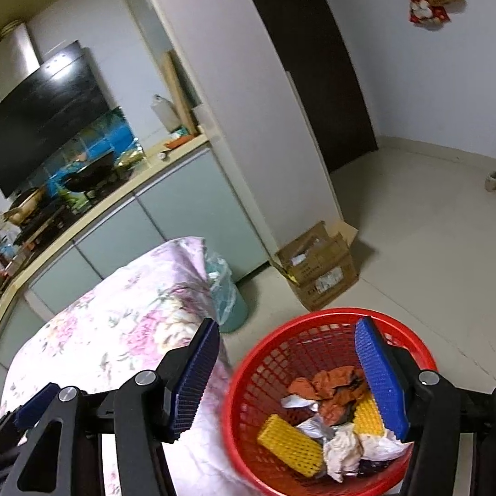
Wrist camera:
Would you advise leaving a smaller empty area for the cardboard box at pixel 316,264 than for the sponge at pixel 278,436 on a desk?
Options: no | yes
no
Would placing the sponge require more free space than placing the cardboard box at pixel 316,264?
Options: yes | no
no
